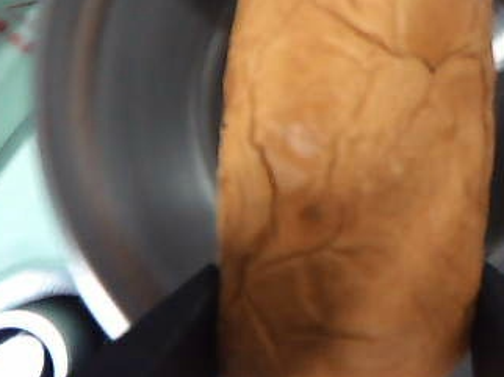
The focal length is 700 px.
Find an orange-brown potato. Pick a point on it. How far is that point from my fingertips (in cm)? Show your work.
Where the fingertips would meet: at (346, 287), depth ≈ 12.3 cm
Orange-brown potato: at (351, 150), depth ≈ 10.3 cm
Ahead = object depth − fingertip depth = 10.3 − 12.3 = -2.0 cm
Right of the fingertips ≈ 0.0 cm
Down from the fingertips ≈ -2.5 cm
Straight-line distance = √(ahead² + right² + down²) = √((-2.0)² + 0.0² + (-2.5)²) = 3.2 cm
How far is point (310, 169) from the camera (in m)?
0.103
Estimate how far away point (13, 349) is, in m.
0.203
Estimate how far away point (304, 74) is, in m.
0.106
